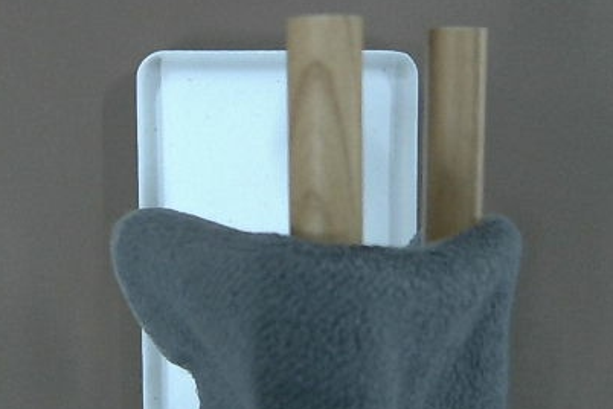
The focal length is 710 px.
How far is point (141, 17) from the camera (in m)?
0.28
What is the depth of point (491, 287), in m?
0.14
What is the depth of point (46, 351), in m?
0.28
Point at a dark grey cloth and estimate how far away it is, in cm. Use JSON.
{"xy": [345, 365], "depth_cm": 11.6}
